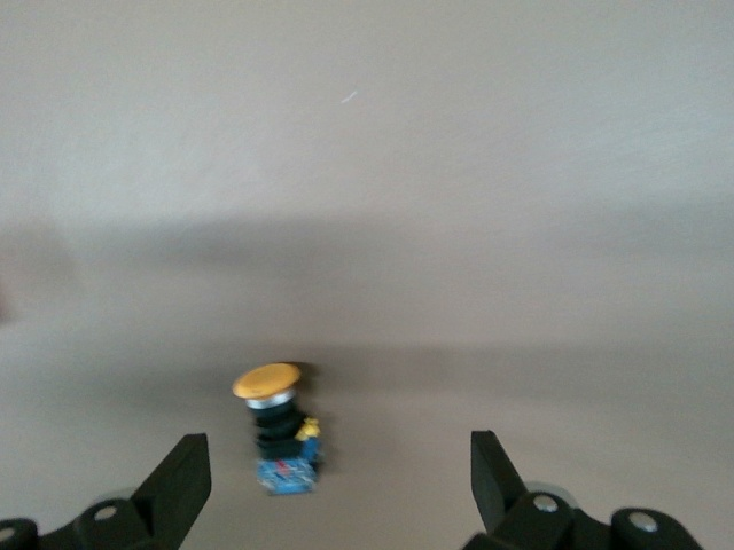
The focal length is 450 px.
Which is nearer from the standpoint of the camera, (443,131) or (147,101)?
(443,131)

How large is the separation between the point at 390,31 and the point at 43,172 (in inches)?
9.79

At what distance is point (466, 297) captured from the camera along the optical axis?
272mm

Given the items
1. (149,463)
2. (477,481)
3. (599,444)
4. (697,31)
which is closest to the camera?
(477,481)

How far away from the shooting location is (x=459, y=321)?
0.903 feet

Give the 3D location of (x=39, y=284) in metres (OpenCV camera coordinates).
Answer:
(-0.237, 0.006, 0.316)

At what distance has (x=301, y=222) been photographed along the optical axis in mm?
279

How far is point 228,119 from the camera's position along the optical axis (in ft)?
0.894

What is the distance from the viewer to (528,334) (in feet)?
0.886

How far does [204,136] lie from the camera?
0.909 ft

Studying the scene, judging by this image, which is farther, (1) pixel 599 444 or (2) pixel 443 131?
(1) pixel 599 444

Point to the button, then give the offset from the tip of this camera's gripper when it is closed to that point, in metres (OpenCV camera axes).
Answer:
(275,426), offset (-0.051, 0.039, 0.128)

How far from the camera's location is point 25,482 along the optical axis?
0.357m

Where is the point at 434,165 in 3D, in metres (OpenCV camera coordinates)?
(0.038, -0.065, 0.260)

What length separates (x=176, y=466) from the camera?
0.125m

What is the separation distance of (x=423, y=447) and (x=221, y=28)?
0.960 feet

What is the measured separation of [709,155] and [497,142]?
111mm

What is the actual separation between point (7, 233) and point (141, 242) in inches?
4.13
